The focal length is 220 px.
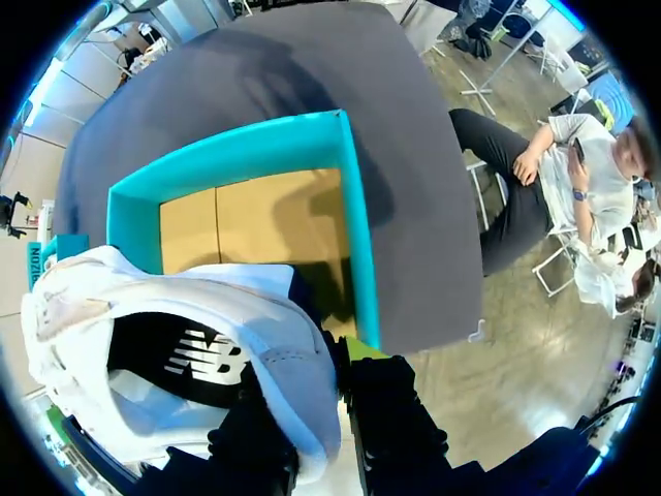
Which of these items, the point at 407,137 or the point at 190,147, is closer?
the point at 190,147

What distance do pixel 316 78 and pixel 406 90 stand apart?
180 mm

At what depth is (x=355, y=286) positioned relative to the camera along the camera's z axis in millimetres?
295

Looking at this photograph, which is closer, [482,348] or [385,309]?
[385,309]

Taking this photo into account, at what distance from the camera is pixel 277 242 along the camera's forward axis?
33.0 centimetres

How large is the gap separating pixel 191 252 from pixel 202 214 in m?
0.071

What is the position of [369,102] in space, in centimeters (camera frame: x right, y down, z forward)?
(7.5, -27.6, 32.8)

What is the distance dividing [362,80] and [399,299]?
41.8cm

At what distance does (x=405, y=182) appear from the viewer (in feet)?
1.076

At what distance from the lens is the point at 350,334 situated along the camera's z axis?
0.324 metres

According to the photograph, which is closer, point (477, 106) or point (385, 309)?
point (385, 309)

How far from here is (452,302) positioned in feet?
1.080

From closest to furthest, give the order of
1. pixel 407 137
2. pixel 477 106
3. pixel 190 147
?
pixel 190 147 → pixel 407 137 → pixel 477 106

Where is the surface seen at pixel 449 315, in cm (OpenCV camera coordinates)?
(21.2, 10.9, 33.0)

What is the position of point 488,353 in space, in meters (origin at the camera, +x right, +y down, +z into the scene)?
(1.111, 0.702, 1.101)

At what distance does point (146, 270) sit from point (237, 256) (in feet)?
0.606

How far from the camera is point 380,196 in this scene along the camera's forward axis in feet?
1.083

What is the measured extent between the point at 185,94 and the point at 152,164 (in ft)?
1.095

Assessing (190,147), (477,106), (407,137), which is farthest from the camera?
(477,106)

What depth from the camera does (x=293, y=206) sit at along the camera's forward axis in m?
0.330

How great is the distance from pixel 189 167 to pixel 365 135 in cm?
28.0

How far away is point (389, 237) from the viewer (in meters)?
0.331

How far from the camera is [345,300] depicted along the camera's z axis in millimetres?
326
